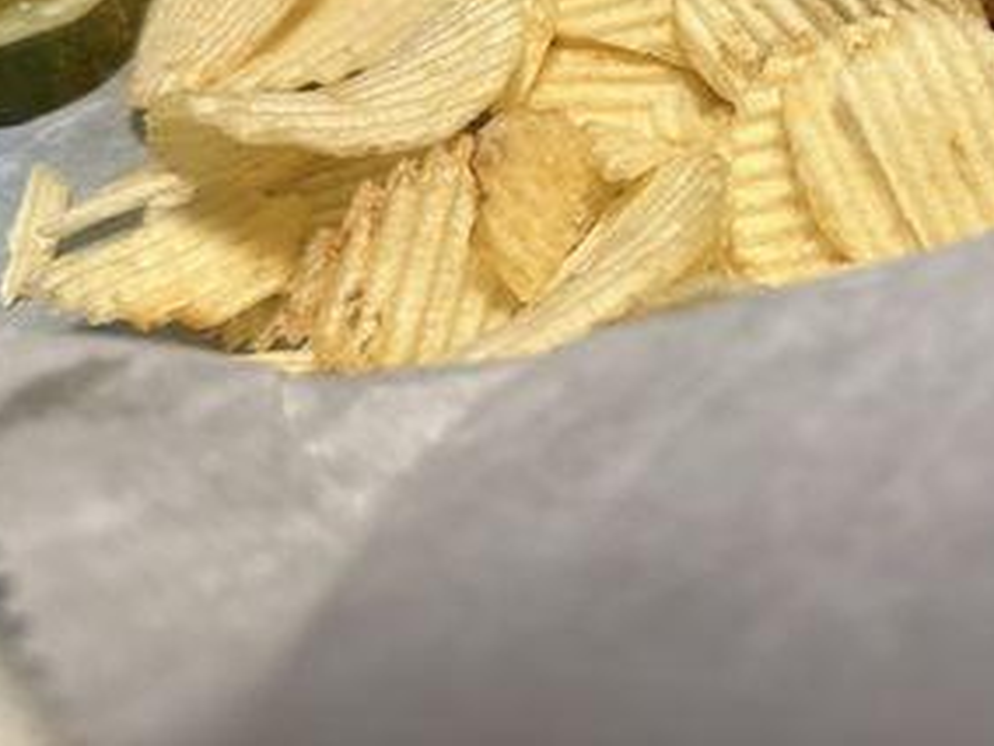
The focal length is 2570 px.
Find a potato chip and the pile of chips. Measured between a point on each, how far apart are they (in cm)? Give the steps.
Potato chip: pixel (390, 89), depth ≈ 36.0 cm
Pile of chips: pixel (551, 120), depth ≈ 35.6 cm
Difference across the image ≈ 2.3 cm
Depth difference = 36.0 − 35.6 = 0.4 cm
Distance = √(difference across the image² + depth difference²) = √(2.3² + 0.4²) = 2.3 cm
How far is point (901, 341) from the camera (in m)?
0.263
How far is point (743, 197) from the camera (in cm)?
34.3
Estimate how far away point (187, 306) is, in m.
0.348
